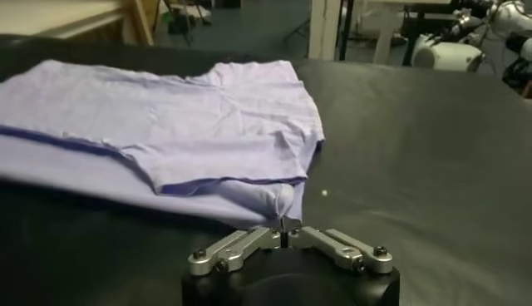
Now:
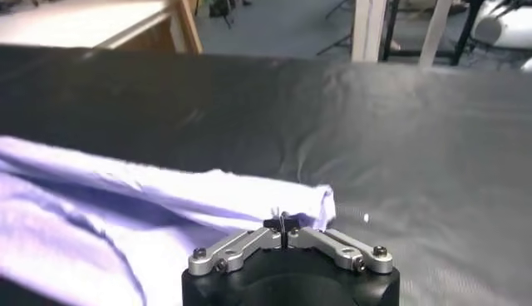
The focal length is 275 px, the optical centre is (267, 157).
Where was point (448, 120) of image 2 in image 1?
[400, 108]
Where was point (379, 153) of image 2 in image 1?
[337, 135]
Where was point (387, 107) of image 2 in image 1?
[343, 97]
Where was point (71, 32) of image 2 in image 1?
out of view
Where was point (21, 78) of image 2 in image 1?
out of view
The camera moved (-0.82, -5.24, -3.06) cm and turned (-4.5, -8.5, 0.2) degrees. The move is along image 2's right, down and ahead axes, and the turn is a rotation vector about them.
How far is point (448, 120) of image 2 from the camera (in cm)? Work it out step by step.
Match in image 1: (400, 108)
Lens distortion: small
With the camera's turn undone = (400, 108) rotated by (4.5, 8.5, -0.2) degrees = (458, 79)
Disparity in y = 79 − 120 = -41 px
Pixels from centre = 79 − 157 = -78 px
Depth = (focal length × move down − pixels from centre × move ahead) ÷ disparity = (275 × (-5.24) − (-78) × (-3.06)) ÷ (-41) = (-1441 − 238.68) ÷ (-41) = -1679.68 ÷ (-41) = 41.0 cm
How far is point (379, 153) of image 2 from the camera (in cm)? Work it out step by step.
Match in image 1: (337, 135)
Lens distortion: small
With the camera's turn undone = (337, 135) rotated by (4.5, 8.5, -0.2) degrees = (383, 111)
Disparity in y = 111 − 153 = -42 px
Pixels from centre = 111 − 157 = -46 px
Depth = (focal length × move down − pixels from centre × move ahead) ÷ disparity = (275 × (-5.24) − (-46) × (-3.06)) ÷ (-42) = (-1441 − 140.76) ÷ (-42) = -1581.76 ÷ (-42) = 37.7 cm
